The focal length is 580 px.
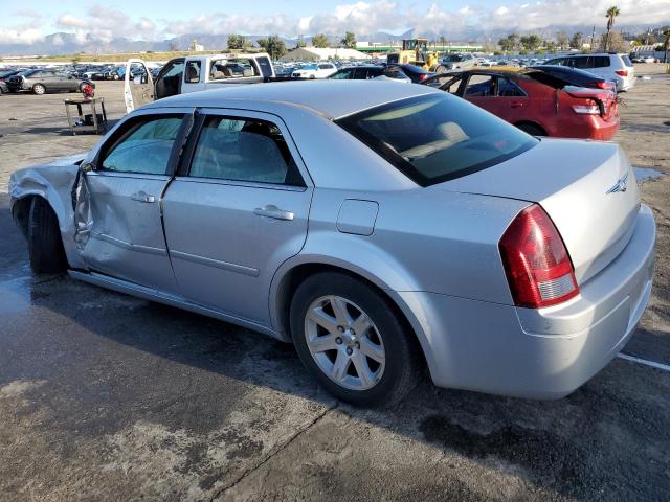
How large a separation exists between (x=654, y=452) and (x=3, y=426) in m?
3.13

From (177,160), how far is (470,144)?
67.8 inches

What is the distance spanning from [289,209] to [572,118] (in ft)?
22.2

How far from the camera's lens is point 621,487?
232cm

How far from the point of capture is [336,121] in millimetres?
2924

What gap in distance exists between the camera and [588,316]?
2.29 m

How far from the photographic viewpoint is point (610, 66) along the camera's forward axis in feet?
69.5

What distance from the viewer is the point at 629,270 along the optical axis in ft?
8.50

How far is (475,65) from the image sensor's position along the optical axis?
41562 millimetres

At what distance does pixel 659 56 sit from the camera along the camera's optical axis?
75812 millimetres

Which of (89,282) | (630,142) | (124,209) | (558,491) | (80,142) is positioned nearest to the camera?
(558,491)

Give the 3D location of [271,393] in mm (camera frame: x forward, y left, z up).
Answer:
(3131, 344, -777)

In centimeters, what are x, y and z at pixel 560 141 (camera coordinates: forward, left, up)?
(340, -133, 65)

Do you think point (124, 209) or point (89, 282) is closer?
point (124, 209)

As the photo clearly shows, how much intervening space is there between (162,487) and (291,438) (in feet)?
2.00

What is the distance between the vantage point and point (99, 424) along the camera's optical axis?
115 inches

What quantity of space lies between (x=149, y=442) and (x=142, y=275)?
1.36 metres

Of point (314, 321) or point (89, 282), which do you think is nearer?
point (314, 321)

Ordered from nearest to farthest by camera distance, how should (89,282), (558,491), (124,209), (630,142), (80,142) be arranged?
(558,491), (124,209), (89,282), (630,142), (80,142)

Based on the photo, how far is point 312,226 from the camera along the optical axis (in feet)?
9.02

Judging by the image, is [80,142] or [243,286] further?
[80,142]

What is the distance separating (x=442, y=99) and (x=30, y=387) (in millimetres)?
2966

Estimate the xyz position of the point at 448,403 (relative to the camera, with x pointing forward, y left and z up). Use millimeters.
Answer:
(2949, -582, -780)
